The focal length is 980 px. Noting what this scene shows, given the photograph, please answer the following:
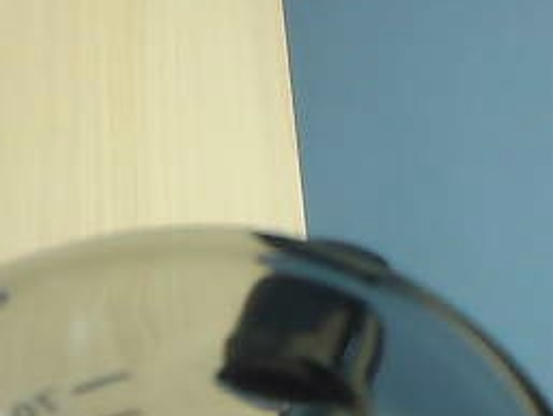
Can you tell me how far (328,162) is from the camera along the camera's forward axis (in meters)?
2.065

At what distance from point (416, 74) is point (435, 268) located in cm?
44.0

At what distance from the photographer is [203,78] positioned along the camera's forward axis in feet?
2.101

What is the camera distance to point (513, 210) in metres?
1.744

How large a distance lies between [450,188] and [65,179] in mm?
1424

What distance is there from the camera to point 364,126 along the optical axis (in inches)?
80.25

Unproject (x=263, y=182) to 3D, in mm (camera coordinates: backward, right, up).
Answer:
(-663, -9, 18)

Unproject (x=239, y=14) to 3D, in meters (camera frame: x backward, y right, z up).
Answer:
(-0.716, -0.027, 0.142)

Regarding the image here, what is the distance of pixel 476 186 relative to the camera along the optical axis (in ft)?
5.937

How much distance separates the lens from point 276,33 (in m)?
0.760

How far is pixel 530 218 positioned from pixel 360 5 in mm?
716

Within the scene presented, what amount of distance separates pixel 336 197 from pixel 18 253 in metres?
1.591

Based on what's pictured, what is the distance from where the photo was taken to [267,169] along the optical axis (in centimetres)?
67.5

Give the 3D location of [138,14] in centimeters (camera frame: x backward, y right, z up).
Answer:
(-59.9, -8.4, 11.8)

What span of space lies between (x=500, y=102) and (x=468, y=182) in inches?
6.66

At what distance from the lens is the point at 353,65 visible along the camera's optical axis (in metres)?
2.128

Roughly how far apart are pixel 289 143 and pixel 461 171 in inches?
46.43

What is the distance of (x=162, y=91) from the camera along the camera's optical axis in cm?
59.1
